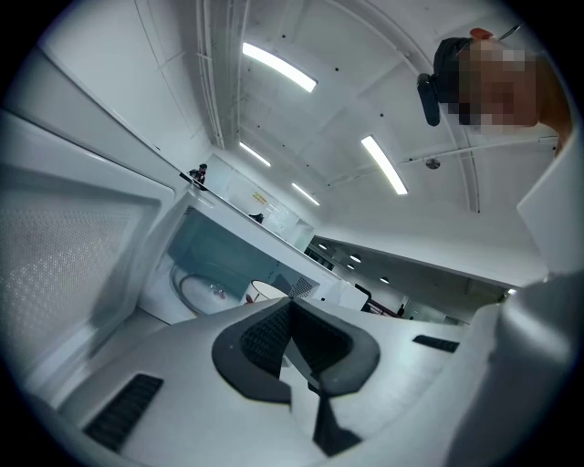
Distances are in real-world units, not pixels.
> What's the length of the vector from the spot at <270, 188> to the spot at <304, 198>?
About 1.46 meters.
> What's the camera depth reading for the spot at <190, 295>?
About 0.24 meters.
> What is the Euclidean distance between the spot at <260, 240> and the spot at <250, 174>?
About 5.61 meters.
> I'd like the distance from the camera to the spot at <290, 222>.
About 5.58 meters.
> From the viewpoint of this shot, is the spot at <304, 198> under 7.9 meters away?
Yes.
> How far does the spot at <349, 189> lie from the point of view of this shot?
About 4.10 meters.
